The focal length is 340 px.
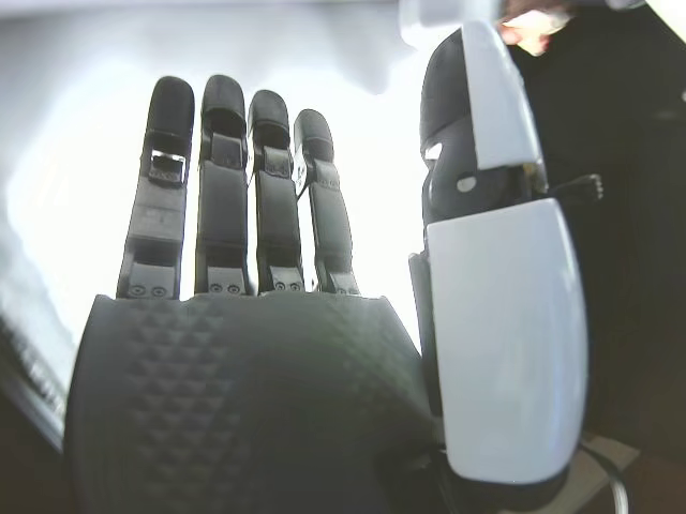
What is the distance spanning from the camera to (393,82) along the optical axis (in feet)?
1.442

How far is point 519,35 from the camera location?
31.9cm
